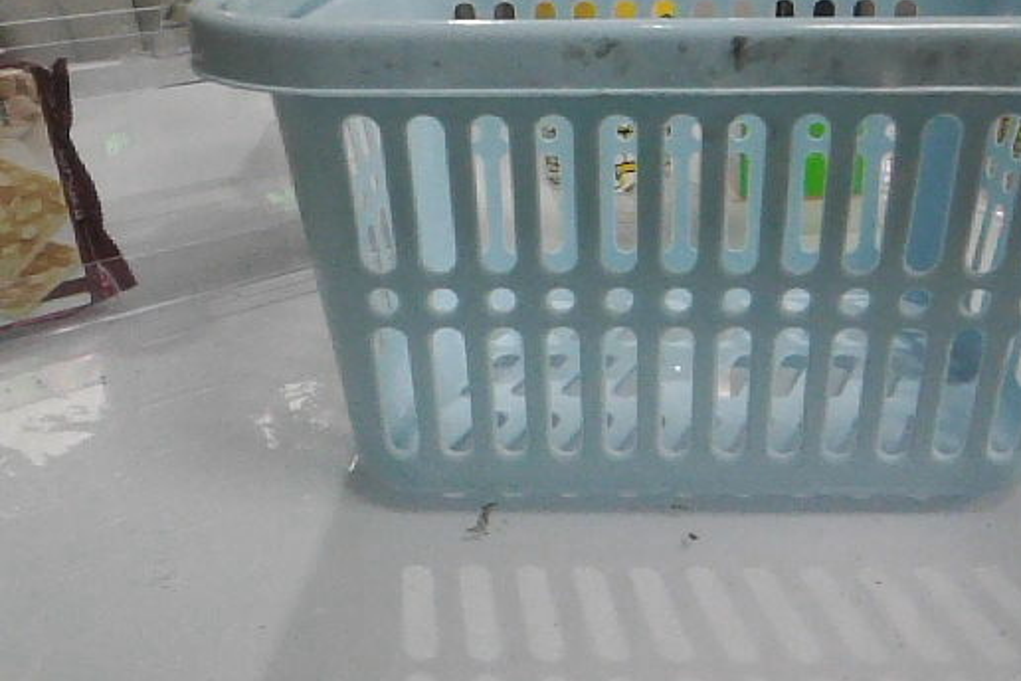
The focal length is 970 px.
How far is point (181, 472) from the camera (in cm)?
38.1
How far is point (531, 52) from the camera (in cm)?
25.8
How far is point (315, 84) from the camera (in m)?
0.261
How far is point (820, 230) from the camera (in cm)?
30.0
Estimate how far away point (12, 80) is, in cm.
46.8
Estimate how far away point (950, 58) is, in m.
0.259
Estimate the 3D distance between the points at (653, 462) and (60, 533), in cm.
21.4
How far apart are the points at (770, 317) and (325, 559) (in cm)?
17.5
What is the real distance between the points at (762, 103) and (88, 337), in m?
0.372
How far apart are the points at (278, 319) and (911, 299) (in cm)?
32.6
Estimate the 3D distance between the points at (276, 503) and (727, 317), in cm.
18.5
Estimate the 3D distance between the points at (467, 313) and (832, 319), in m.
0.118
